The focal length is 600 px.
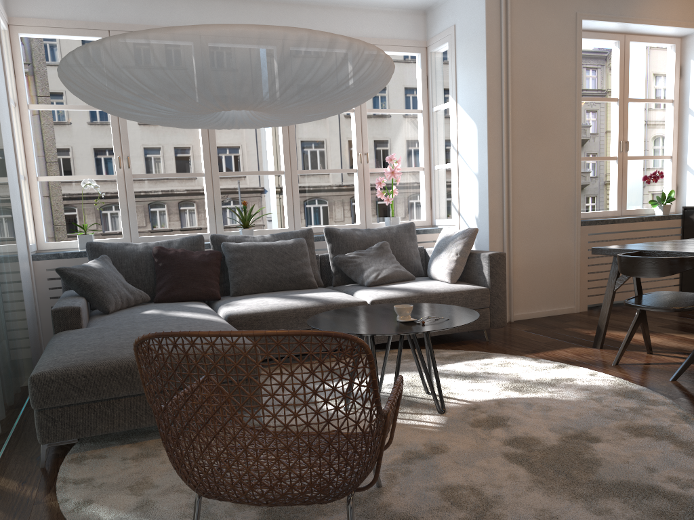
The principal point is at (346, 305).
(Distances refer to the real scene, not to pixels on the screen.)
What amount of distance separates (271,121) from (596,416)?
2075mm

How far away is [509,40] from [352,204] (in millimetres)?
50066

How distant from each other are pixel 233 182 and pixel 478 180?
54.4 m

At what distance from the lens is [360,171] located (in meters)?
5.49

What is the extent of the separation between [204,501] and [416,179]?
53.2m

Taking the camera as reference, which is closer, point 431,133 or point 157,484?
point 157,484

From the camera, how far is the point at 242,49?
208 centimetres

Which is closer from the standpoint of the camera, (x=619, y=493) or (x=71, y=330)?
(x=619, y=493)

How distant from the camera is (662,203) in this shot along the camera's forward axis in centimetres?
571

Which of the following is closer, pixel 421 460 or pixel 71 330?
pixel 421 460

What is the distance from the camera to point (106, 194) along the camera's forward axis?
5684 cm

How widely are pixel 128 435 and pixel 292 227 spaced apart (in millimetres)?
2866

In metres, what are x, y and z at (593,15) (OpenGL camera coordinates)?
(2.07, 2.44, -5.05)

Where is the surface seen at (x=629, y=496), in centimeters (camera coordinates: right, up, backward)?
(94, -64, -200)

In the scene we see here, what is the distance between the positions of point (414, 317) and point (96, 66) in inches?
67.6

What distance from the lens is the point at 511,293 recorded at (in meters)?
5.08

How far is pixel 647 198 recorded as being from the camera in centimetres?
4598

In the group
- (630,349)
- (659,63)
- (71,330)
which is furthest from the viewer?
(659,63)

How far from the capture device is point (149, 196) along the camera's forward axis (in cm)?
5709

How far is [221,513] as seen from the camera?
6.62 feet

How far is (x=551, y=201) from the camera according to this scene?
16.9ft

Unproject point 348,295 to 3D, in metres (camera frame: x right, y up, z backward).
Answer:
(0.01, 0.07, -4.17)

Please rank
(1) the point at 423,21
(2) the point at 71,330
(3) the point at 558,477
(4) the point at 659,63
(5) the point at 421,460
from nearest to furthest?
(3) the point at 558,477 < (5) the point at 421,460 < (2) the point at 71,330 < (1) the point at 423,21 < (4) the point at 659,63
